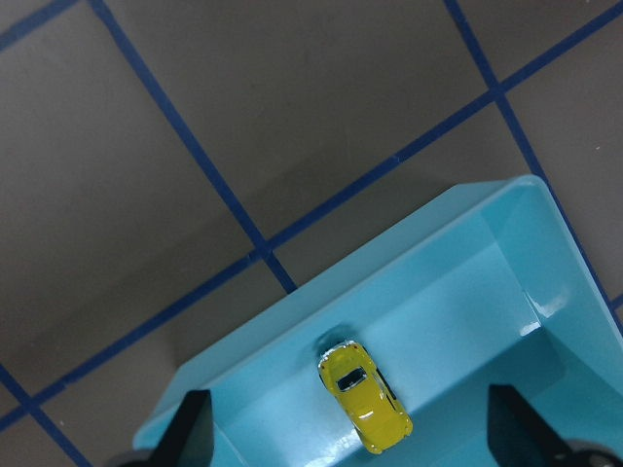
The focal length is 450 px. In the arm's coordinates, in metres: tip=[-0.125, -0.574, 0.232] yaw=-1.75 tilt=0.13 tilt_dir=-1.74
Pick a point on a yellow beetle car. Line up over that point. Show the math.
Yellow beetle car: at (351, 377)
Going straight down, the gripper lands at: (291, 270)
Gap right in the image ≈ 0.046 m
Gap up in the image ≈ -0.088 m
Image right, in the arm's axes = (cos(yaw), sin(yaw)) = (cos(-1.75), sin(-1.75)) = (-0.178, -0.984)
Image up, in the arm's axes = (-sin(yaw), cos(yaw)) = (0.984, -0.178)
Move = gap right × image right + gap up × image up = 0.046 × (-0.178, -0.984) + (-0.088) × (0.984, -0.178) = (-0.095, -0.030) m
Target = tip + move = (-0.125, -0.574) + (-0.095, -0.030) = (-0.220, -0.604) m
Length of the move = √((-0.095)² + (-0.030)²) = 0.100 m
Lined up already (within 0.02 m)? 0.100 ≥ 0.02, so no
